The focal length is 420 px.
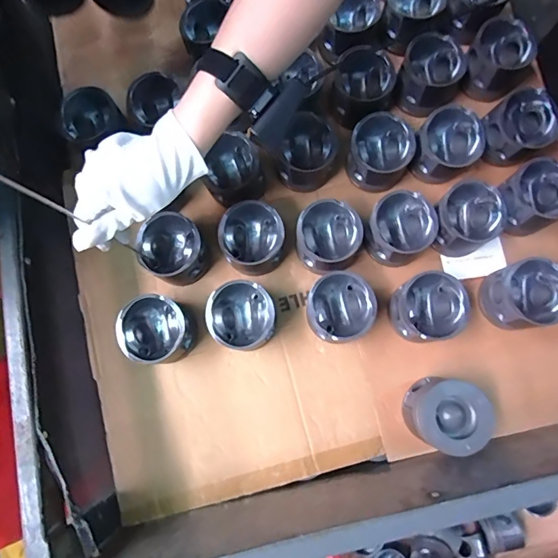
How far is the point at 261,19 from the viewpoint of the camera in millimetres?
351

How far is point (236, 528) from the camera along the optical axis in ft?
1.421

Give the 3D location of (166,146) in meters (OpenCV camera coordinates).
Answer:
(-0.104, -0.123, 0.385)

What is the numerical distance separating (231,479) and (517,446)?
0.349m

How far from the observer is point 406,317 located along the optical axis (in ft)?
1.686

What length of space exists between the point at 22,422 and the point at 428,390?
444mm

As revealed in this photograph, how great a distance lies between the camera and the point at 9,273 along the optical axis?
456 millimetres

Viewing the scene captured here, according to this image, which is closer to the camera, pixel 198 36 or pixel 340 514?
pixel 340 514

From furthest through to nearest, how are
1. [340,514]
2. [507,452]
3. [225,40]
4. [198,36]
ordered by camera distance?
[198,36] > [507,452] > [340,514] > [225,40]

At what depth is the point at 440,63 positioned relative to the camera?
1.943 ft

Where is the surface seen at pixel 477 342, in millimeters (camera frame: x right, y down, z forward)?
(273, 87, 575)

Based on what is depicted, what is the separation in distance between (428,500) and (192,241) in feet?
1.295

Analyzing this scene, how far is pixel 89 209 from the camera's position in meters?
0.377

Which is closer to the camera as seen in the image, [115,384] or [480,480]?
[480,480]

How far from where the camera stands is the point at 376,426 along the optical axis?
0.552 metres

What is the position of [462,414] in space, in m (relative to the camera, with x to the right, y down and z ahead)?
(0.217, 0.161, 0.492)

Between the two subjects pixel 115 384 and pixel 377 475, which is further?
pixel 115 384

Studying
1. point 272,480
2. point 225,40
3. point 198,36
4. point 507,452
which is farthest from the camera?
point 198,36

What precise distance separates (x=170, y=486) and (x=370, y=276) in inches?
15.28

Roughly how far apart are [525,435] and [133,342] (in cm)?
50.1

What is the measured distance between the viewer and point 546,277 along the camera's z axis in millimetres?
533

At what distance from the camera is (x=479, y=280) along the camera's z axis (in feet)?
1.926

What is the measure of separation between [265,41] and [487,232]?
368 millimetres
